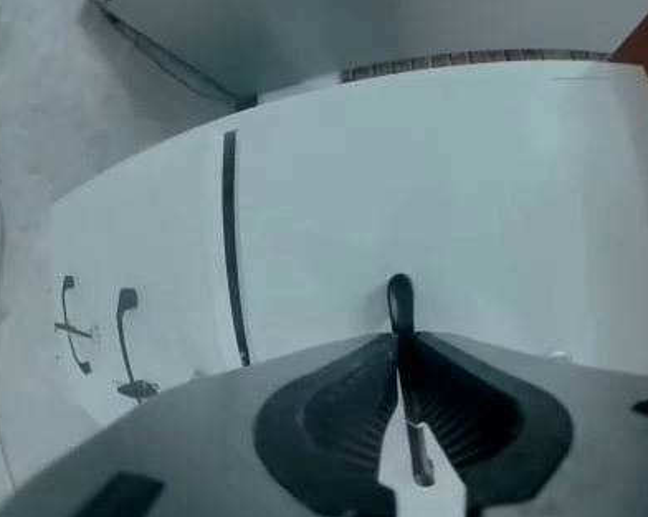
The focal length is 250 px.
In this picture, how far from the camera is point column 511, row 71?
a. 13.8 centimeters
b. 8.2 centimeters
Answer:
b
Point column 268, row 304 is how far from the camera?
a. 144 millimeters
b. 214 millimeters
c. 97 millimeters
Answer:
a
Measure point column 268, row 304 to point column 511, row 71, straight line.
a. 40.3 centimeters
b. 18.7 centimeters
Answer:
b
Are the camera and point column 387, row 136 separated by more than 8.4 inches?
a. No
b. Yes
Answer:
a
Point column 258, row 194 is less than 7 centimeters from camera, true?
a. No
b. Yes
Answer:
a
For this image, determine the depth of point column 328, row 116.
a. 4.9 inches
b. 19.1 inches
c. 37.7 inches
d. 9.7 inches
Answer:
a
